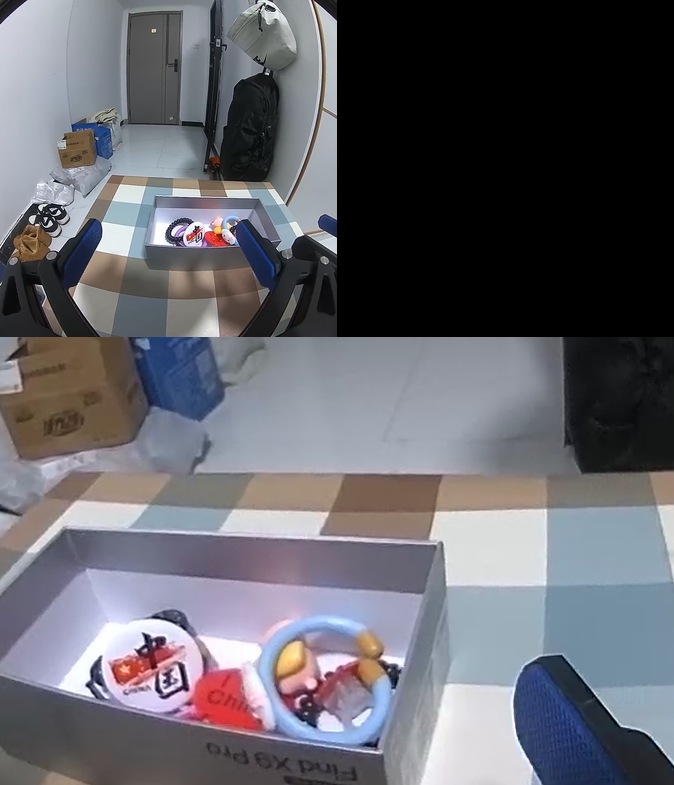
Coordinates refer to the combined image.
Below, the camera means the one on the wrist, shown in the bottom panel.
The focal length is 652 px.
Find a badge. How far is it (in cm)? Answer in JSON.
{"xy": [152, 661], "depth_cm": 25.9}
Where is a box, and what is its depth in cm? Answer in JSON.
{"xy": [283, 777], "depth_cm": 17.7}
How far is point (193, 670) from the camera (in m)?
0.262
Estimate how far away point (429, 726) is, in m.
0.215
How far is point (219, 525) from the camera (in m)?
0.395
